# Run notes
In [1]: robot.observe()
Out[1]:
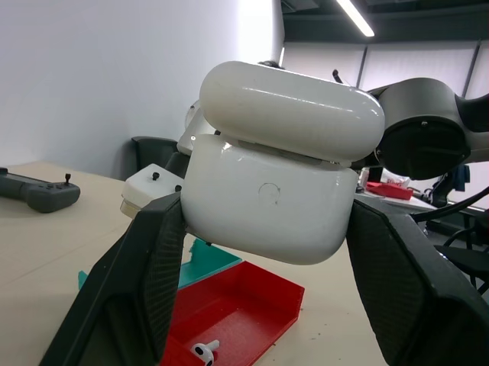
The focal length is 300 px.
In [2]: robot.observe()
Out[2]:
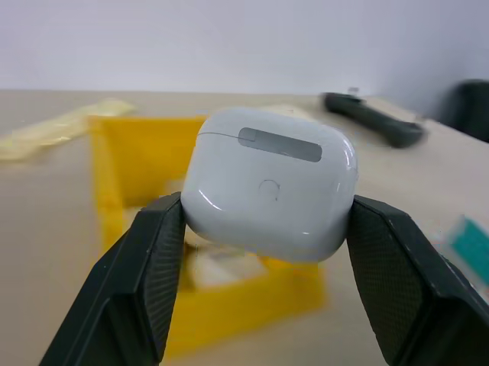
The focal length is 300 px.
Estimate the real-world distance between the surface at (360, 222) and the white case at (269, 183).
Approximately 2.9 cm
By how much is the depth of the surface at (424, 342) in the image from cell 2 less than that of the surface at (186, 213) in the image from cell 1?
3.0 cm
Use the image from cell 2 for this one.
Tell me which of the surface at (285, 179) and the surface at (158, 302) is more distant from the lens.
The surface at (285, 179)
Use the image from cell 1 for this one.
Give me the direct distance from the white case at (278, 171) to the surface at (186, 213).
Approximately 3.0 cm
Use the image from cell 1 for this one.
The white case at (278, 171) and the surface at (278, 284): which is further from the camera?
The surface at (278, 284)
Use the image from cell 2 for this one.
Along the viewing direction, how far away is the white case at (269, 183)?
Approximately 9.3 cm
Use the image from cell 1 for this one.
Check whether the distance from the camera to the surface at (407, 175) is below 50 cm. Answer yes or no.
Yes
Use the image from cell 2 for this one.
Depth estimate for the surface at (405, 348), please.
Approximately 6.4 cm
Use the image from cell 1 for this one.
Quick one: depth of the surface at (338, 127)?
Approximately 7.9 cm
